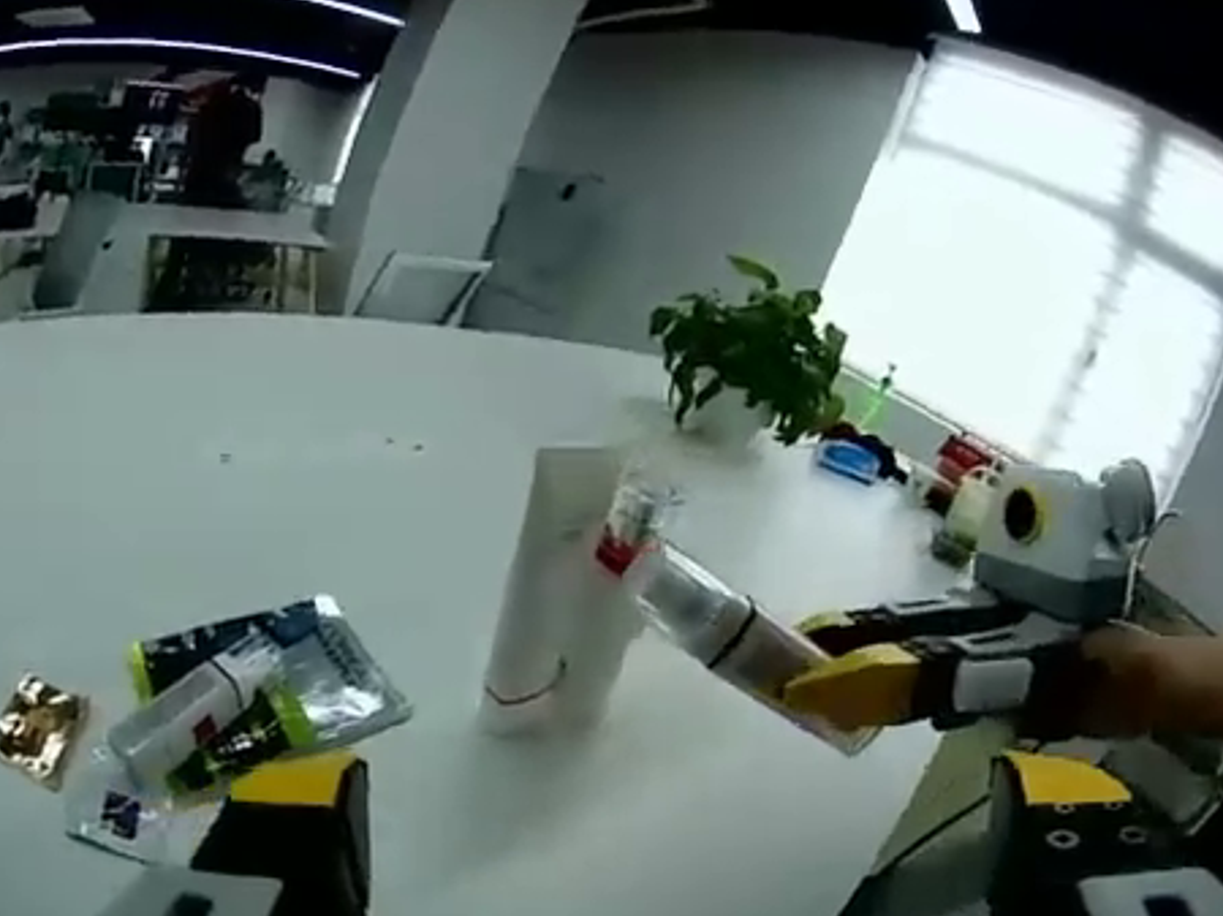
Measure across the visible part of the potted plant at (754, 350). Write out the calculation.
Real size ≈ 35.6 cm
Edge pixels: (660, 346), (842, 354)
Size in the image = √((842 - 660)² + (354 - 346)²) = 182 px
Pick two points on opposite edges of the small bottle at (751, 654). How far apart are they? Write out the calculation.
Real size ≈ 2.9 cm
Edge pixels: (731, 684), (776, 620)
Size in the image = √((776 - 731)² + (684 - 620)²) = 78 px
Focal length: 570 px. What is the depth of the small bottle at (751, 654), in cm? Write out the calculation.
Depth = focal length × real size / size in the image = 570 × 2.9 / 78 = 21.2 cm
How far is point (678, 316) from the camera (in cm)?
104.1
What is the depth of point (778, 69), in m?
2.342
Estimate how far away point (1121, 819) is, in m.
0.066
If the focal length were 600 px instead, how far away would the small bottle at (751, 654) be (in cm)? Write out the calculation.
Depth = focal length × real size / size in the image = 600 × 2.9 / 78 = 22.3 cm
